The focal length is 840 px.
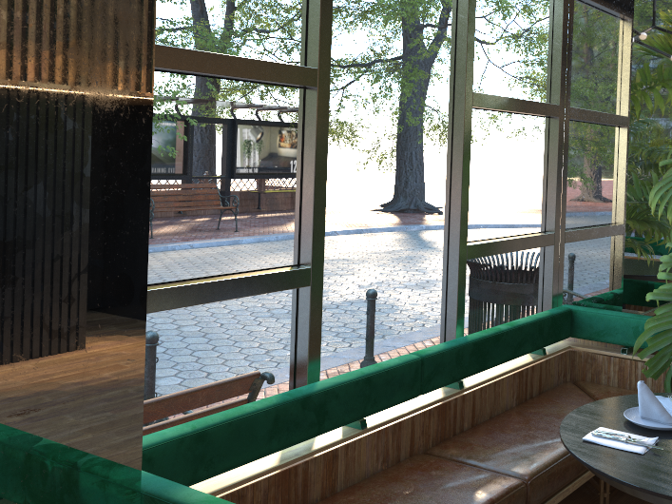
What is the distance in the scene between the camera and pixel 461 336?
3.86 metres

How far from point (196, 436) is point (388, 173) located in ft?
4.41

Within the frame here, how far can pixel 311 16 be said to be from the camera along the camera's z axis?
2.97m

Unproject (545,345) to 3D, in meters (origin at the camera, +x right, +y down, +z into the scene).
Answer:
(1.05, 0.47, 4.20)

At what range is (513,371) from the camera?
3.99 metres

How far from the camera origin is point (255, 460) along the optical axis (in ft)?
9.00

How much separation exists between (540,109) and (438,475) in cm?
201

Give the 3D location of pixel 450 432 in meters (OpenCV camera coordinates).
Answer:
(0.48, 0.75, 3.60)

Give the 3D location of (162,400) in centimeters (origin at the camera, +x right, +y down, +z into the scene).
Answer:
(-51, 44, 270)

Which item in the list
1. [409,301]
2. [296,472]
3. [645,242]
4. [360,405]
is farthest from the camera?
[645,242]

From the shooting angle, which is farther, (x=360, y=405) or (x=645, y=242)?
(x=645, y=242)

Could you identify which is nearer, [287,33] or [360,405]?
[287,33]

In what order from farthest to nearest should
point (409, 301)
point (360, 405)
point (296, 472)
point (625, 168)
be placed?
1. point (625, 168)
2. point (409, 301)
3. point (360, 405)
4. point (296, 472)

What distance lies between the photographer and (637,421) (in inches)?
111

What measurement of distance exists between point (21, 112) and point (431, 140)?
2119 mm

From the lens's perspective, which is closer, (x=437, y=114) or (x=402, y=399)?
(x=402, y=399)

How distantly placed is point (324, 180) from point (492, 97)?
1220 mm

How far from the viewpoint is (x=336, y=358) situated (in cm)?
330

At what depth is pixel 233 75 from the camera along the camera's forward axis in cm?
268

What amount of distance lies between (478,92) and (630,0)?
1.07m

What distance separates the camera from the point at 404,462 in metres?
3.29

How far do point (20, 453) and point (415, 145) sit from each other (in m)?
2.10

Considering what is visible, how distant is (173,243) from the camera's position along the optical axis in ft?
8.74
